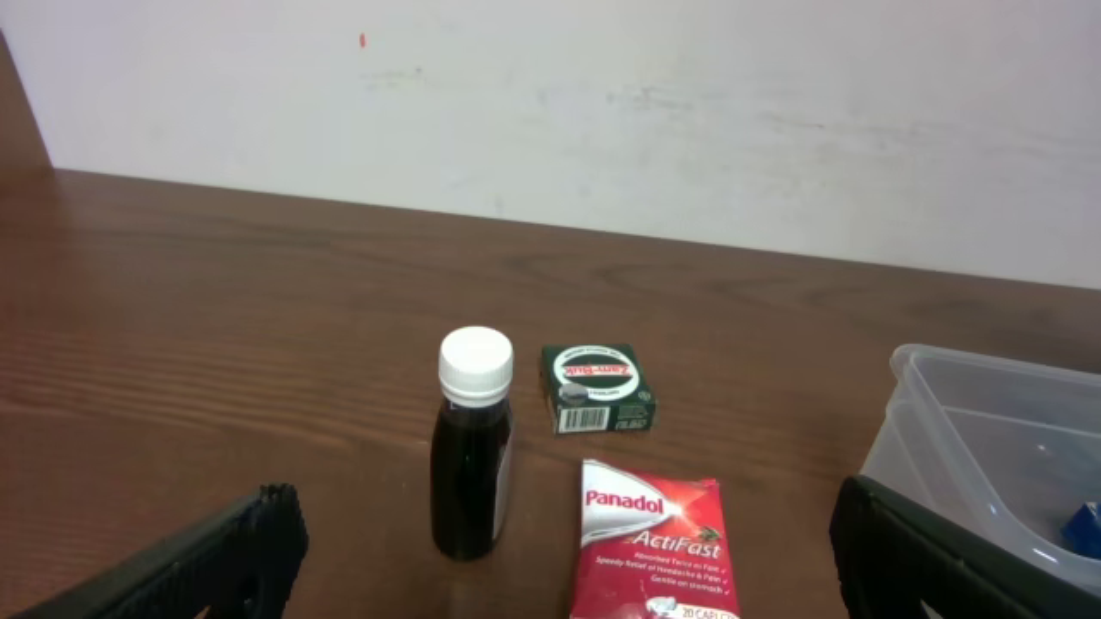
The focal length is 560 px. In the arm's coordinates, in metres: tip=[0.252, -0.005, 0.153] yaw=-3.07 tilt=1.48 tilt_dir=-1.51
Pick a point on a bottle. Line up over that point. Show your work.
Bottle: at (472, 437)
Going straight down, the gripper lands: below the image
Gap right in the image ≈ -0.022 m
Gap up in the image ≈ 0.105 m
Image right, in the arm's axes = (cos(yaw), sin(yaw)) = (cos(-3.07), sin(-3.07)) = (-0.997, -0.072)
Image up, in the arm's axes = (-sin(yaw), cos(yaw)) = (0.072, -0.997)
Move = gap right × image right + gap up × image up = -0.022 × (-0.997, -0.072) + 0.105 × (0.072, -0.997) = (0.029, -0.103) m
New position = tip + move = (0.252, -0.005) + (0.029, -0.103) = (0.281, -0.108) m
Distance to move = √(0.029² + (-0.103)²) = 0.107 m
Lined up already (within 0.02 m)? 0.107 ≥ 0.02, so no
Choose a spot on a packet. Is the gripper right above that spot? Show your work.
Packet: at (656, 575)
Going straight down, the gripper lands: below the image
Gap right in the image ≈ 0.061 m
Gap up in the image ≈ 0.079 m
Image right, in the arm's axes = (cos(yaw), sin(yaw)) = (cos(-3.07), sin(-3.07)) = (-0.997, -0.072)
Image up, in the arm's axes = (-sin(yaw), cos(yaw)) = (0.072, -0.997)
Move = gap right × image right + gap up × image up = 0.061 × (-0.997, -0.072) + 0.079 × (0.072, -0.997) = (-0.055, -0.083) m
New position = tip + move = (0.252, -0.005) + (-0.055, -0.083) = (0.197, -0.088) m
Distance to move = √((-0.055)² + (-0.083)²) = 0.100 m
Lined up (within 0.02 m)? 0.100 ≥ 0.02, so no
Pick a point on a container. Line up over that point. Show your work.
Container: at (988, 441)
Going straight down, the gripper lands: below the image
Gap right in the image ≈ 0.263 m
Gap up in the image ≈ 0.169 m
Image right, in the arm's axes = (cos(yaw), sin(yaw)) = (cos(-3.07), sin(-3.07)) = (-0.997, -0.072)
Image up, in the arm's axes = (-sin(yaw), cos(yaw)) = (0.072, -0.997)
Move = gap right × image right + gap up × image up = 0.263 × (-0.997, -0.072) + 0.169 × (0.072, -0.997) = (-0.250, -0.187) m
New position = tip + move = (0.252, -0.005) + (-0.250, -0.187) = (0.002, -0.192) m
Distance to move = √((-0.250)² + (-0.187)²) = 0.312 m
Lined up already (within 0.02 m)? 0.312 ≥ 0.02, so no
